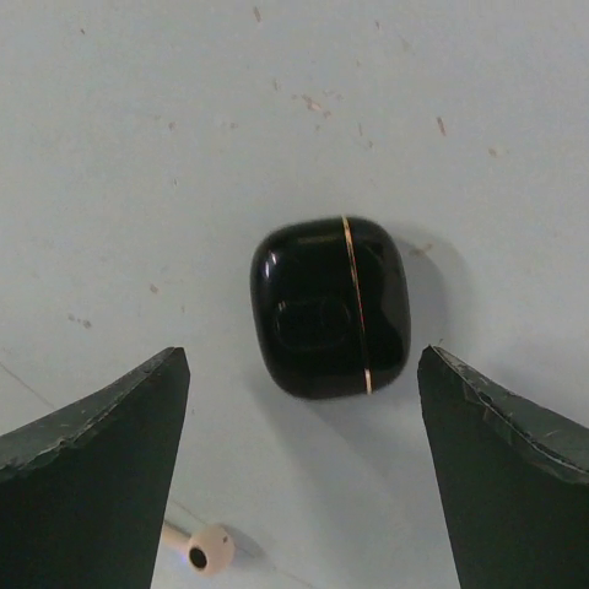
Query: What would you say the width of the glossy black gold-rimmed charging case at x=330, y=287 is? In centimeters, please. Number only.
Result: 4.3
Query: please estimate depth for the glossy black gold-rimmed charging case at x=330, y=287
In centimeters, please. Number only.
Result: 14.3
